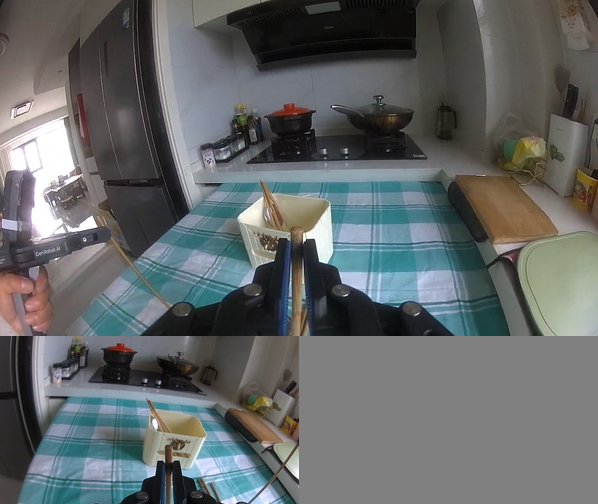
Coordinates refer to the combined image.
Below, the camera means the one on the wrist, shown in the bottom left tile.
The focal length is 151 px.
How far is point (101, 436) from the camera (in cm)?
48.6
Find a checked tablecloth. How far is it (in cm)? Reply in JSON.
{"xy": [90, 460], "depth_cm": 38.5}
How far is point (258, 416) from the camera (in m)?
0.907
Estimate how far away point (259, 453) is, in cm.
58.8
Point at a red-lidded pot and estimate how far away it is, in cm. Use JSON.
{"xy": [119, 354], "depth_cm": 82.5}
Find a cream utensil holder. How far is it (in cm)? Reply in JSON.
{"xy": [187, 436], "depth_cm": 38.6}
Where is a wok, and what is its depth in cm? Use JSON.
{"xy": [178, 365], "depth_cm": 90.9}
